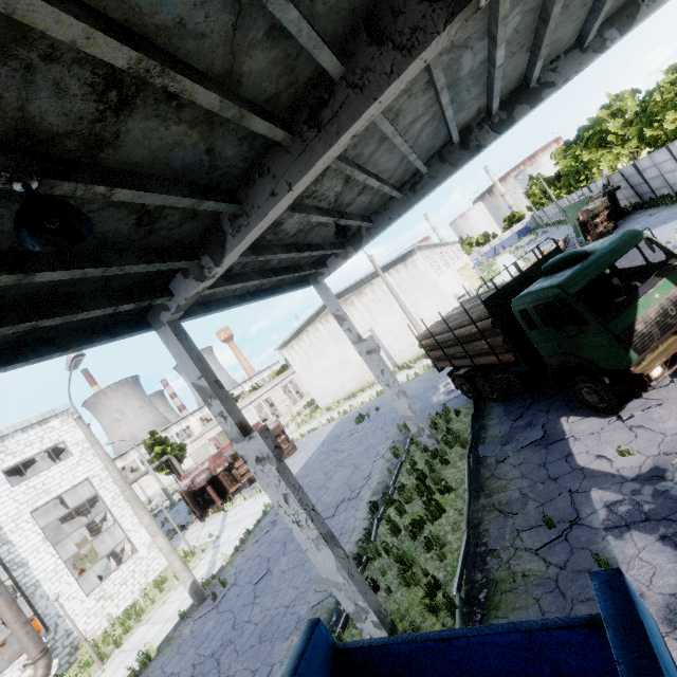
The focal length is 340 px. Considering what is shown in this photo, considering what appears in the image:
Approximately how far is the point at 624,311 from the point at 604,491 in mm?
3732

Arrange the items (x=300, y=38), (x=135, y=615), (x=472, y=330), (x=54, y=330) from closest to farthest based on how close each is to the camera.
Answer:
(x=300, y=38)
(x=54, y=330)
(x=472, y=330)
(x=135, y=615)

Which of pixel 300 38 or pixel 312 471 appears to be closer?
pixel 300 38

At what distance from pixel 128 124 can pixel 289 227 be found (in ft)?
15.4

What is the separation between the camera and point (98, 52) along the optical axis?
2371 mm

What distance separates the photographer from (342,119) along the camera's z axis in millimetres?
4352

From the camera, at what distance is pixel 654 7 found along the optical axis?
306 inches

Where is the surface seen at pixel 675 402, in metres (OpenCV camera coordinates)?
(7.49, 1.42, 7.53)

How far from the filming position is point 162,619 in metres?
13.8

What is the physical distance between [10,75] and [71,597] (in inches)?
903

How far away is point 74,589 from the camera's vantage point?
16.8 meters

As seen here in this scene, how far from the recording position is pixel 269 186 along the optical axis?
4984mm

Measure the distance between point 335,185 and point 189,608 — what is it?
16055mm

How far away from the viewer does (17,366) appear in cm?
488

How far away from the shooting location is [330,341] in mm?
32125

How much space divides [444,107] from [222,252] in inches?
221

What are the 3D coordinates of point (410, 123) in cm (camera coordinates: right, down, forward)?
(159, -472, 742)

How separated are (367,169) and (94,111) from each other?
6058 mm

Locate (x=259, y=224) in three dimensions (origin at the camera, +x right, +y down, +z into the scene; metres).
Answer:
(-1.22, -1.76, 5.25)

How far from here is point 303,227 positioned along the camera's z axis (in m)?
8.41

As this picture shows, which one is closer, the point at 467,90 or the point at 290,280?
the point at 467,90

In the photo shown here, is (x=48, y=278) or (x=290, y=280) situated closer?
(x=48, y=278)

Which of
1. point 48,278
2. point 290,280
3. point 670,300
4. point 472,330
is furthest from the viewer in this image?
point 290,280
